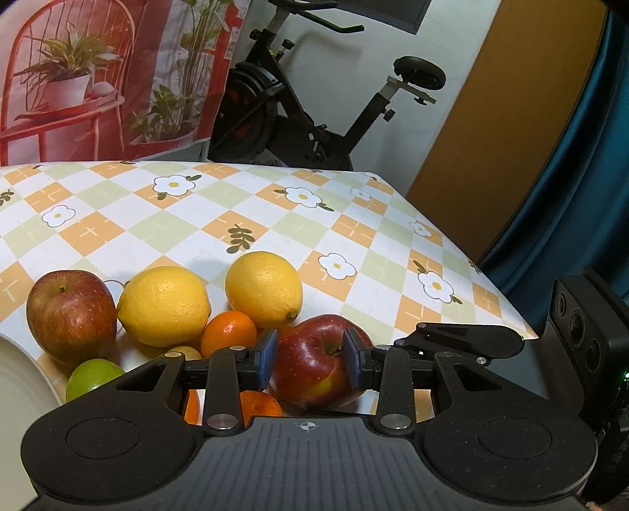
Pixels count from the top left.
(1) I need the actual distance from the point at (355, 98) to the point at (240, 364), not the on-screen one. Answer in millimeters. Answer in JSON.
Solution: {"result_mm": 1444}
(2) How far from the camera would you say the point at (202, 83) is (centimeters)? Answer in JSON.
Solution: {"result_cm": 94.9}
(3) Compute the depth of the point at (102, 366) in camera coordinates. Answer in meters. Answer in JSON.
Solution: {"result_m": 0.126}
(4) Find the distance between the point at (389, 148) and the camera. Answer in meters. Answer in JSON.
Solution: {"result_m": 1.320}
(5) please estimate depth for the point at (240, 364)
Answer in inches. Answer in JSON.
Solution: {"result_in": 4.0}
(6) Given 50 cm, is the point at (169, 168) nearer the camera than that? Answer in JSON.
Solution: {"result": true}
